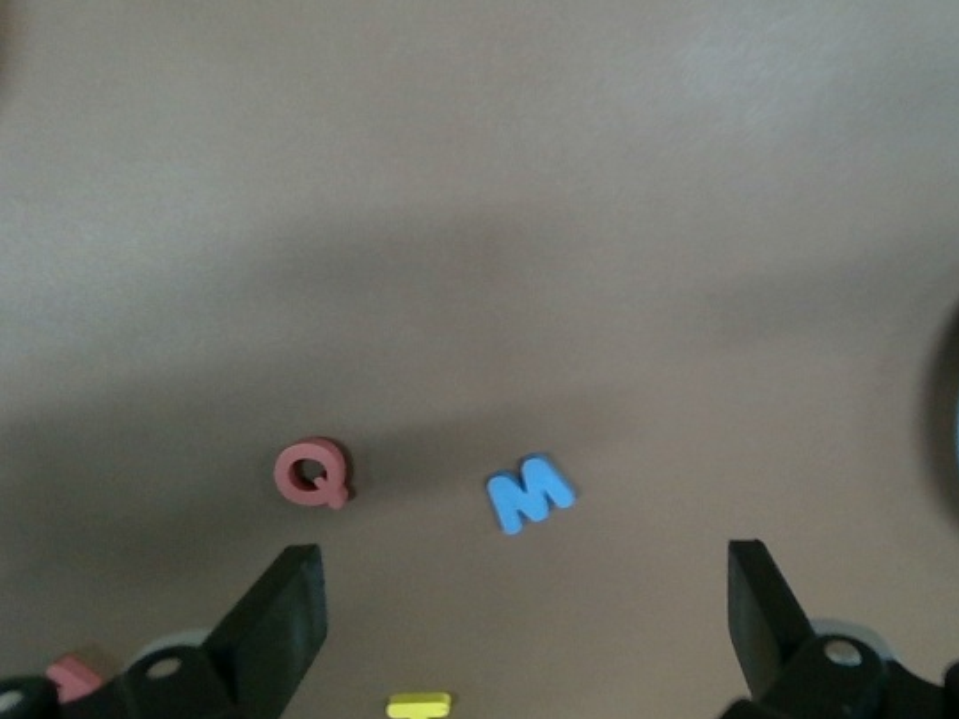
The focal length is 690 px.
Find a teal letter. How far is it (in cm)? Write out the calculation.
Position in the image: (542, 485)
Endpoints: (494, 509), (560, 475)
Size in the image = √((560 − 494)² + (509 − 475)²) = 74 px
Actual size ≈ 3.7 cm
Depth = focal length × actual size / size in the image = 690 × 3.7 / 74 = 34.5 cm
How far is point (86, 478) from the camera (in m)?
0.333
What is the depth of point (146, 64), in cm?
29.9
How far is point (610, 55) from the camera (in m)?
0.306
